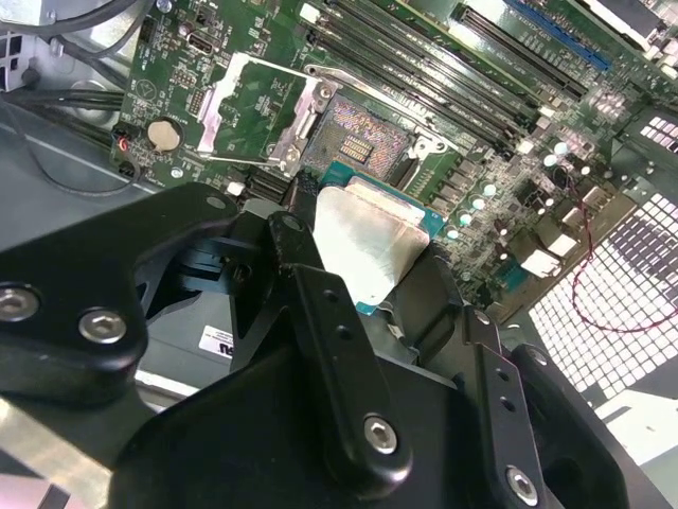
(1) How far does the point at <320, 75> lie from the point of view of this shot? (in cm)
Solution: I'd say 24.9 cm.
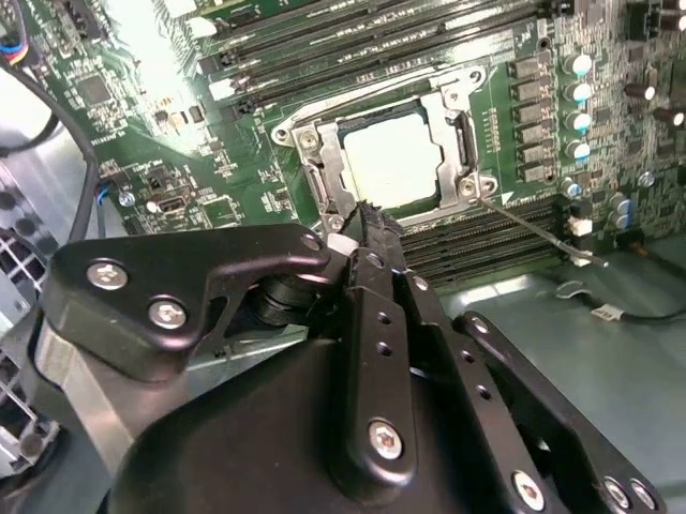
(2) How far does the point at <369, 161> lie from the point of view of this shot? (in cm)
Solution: I'd say 20.5 cm.
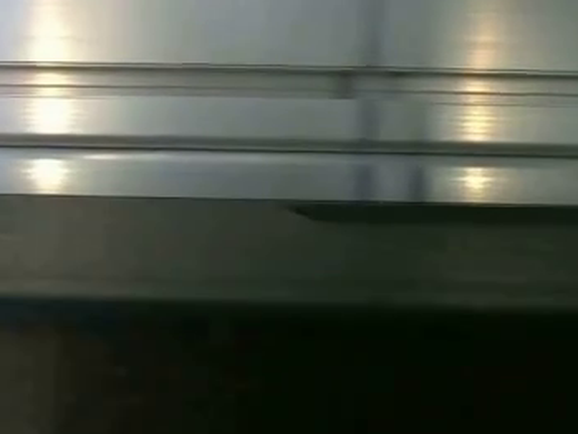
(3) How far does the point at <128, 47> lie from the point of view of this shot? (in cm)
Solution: I'd say 21.1 cm.
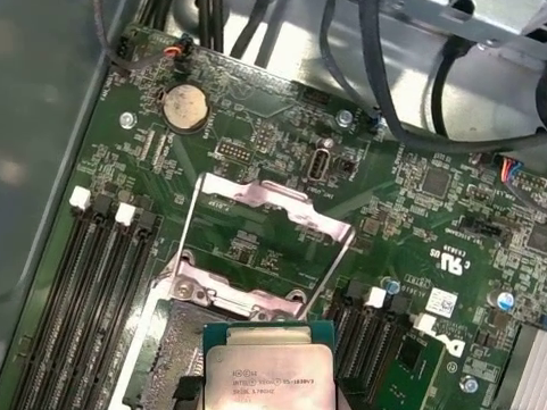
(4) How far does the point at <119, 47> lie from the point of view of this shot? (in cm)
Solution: I'd say 19.8 cm.
